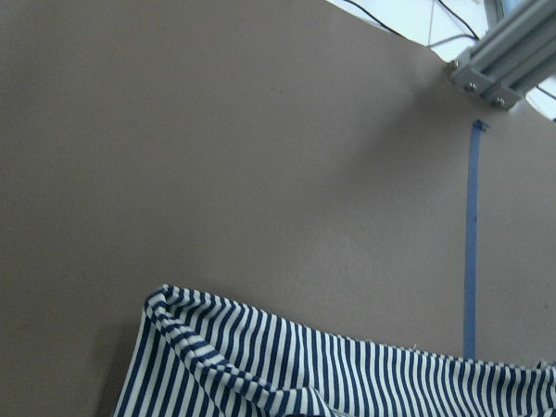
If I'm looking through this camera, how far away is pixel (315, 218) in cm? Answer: Roughly 30cm
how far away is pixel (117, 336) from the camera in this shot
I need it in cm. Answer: Roughly 22cm
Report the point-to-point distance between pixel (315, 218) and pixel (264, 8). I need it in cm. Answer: Roughly 19cm
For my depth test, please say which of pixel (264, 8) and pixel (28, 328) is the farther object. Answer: Pixel (264, 8)
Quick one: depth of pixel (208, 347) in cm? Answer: Roughly 23cm
